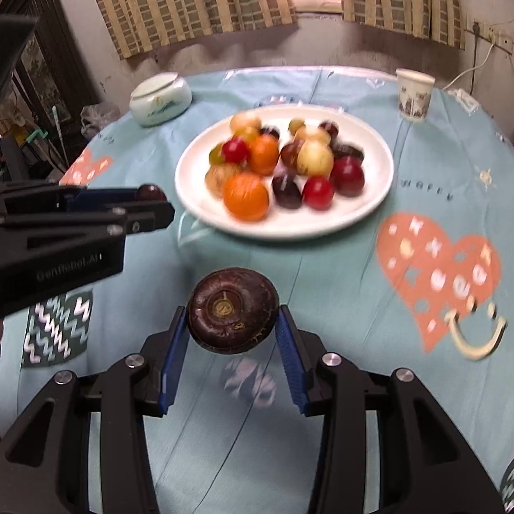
Input: Which object has less sideways clearance from the picture's left border, the dark fruit @ x=234, y=303 or the dark cherry @ x=147, y=192? Format: JSON
Output: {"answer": "the dark cherry"}
Input: Which side, right or left, should the arm veer to deliberately nudge the dark cherry @ x=147, y=192? Format: JSON
Output: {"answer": "left"}
